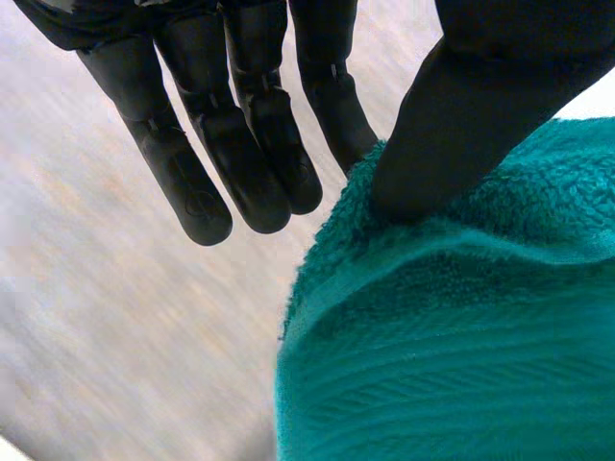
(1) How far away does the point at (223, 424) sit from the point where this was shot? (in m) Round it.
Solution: Estimated at 0.55 metres.
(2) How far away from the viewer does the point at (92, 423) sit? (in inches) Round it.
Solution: 20 inches, roughly.
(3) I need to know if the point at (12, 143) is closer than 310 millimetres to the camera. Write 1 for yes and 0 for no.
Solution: 0
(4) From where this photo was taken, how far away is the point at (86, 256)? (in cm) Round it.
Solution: Approximately 51 centimetres.
